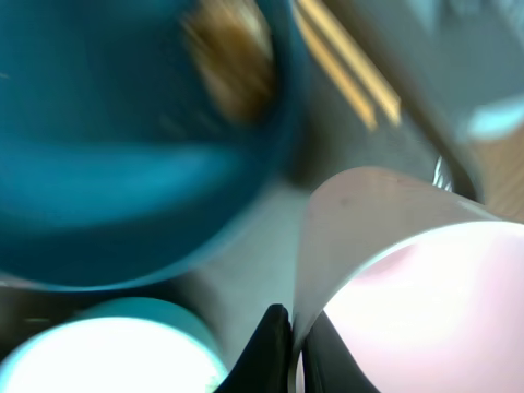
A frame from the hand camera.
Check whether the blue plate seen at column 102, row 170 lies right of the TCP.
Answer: no
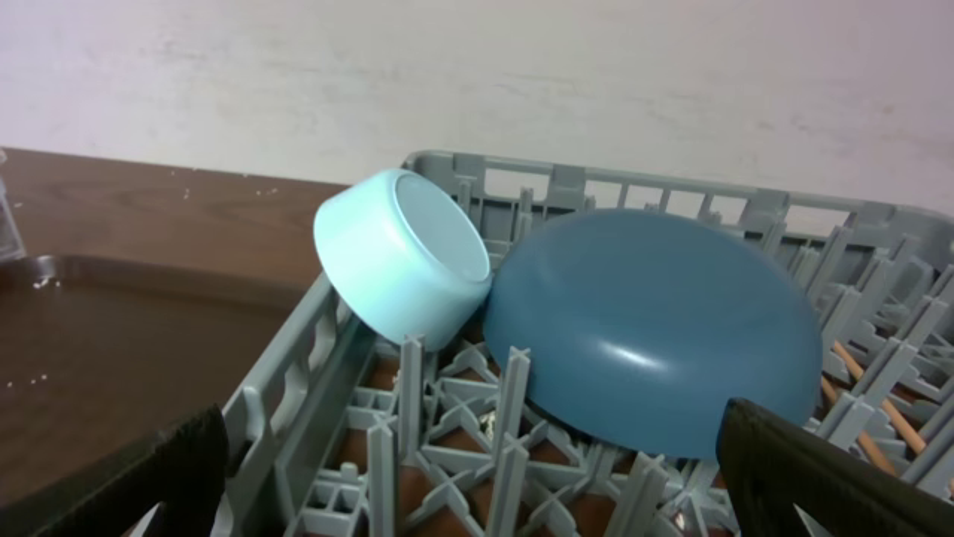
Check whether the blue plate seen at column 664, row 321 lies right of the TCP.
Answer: yes
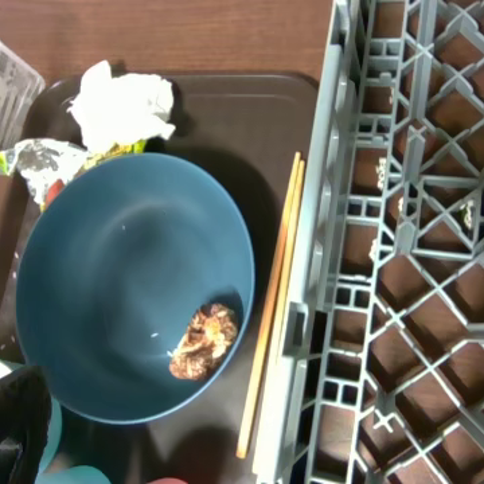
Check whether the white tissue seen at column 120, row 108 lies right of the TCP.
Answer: no
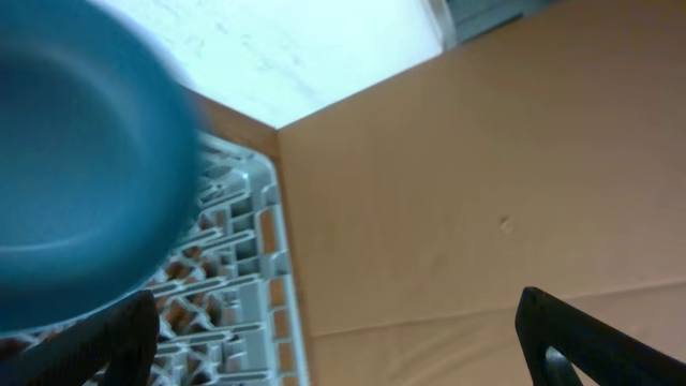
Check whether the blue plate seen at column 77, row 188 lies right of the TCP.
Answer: no
